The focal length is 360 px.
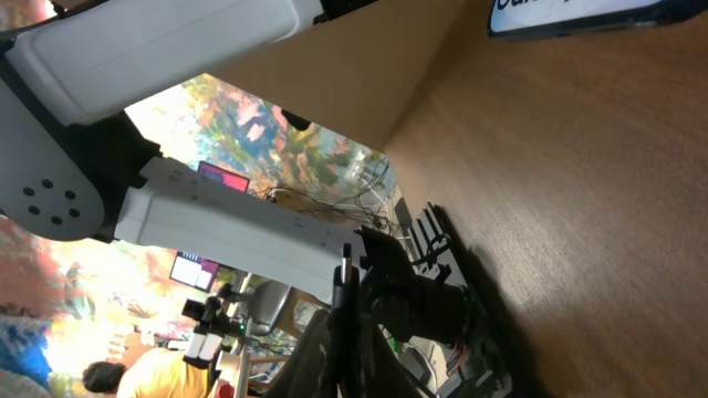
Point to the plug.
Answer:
(346, 265)

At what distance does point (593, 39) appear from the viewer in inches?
15.38

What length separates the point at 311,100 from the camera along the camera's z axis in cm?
80.3

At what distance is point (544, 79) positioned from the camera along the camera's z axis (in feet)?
1.45

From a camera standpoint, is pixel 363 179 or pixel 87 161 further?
pixel 363 179

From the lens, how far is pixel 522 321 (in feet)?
1.15

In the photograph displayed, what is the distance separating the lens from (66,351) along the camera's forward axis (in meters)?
3.30

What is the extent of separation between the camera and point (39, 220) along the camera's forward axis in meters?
0.23

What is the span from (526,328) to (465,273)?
0.297 feet

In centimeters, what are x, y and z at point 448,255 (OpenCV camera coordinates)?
(12.1, 7.1, 44.3)

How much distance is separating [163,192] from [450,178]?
1.382 feet

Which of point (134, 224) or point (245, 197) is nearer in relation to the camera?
point (134, 224)

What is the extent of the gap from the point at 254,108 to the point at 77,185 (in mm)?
2428

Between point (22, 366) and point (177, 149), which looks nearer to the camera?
point (177, 149)

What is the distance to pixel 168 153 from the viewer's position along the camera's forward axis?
8.394 ft

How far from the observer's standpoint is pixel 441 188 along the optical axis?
57.4cm

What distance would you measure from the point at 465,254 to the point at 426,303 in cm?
13.5

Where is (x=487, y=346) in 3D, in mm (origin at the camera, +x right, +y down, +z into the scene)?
(131, 142, 342)
